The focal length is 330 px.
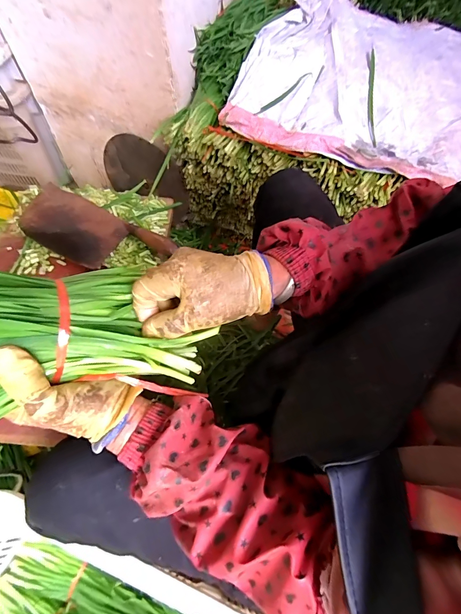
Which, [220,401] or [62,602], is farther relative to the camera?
[220,401]

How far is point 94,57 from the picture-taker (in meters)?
0.691

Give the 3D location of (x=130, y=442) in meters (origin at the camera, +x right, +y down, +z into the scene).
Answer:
(-0.083, 0.114, 0.280)

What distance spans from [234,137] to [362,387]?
24.91 inches

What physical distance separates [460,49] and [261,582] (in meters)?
1.127

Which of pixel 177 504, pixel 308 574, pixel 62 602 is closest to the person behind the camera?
pixel 308 574

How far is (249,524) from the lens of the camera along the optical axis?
0.811 ft

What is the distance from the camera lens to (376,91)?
0.707 meters

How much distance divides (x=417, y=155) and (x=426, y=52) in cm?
29.8

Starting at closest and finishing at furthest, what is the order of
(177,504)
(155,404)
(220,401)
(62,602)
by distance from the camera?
(177,504) → (155,404) → (62,602) → (220,401)

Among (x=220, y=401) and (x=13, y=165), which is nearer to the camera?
(x=220, y=401)

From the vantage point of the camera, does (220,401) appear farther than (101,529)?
Yes

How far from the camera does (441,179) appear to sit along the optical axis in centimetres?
66.5

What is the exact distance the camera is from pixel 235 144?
2.312 feet

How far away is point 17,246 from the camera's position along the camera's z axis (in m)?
0.647

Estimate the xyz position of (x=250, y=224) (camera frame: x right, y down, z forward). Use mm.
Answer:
(56, -227, 904)

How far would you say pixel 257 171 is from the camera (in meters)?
0.728

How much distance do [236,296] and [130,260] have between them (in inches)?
16.52

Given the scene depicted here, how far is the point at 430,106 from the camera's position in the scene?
0.708m

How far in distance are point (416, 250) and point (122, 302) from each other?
25.5 cm

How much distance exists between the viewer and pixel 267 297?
286 mm

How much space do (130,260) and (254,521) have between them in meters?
0.510

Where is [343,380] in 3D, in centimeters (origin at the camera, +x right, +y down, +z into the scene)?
(9.1, 5.9, 26.0)
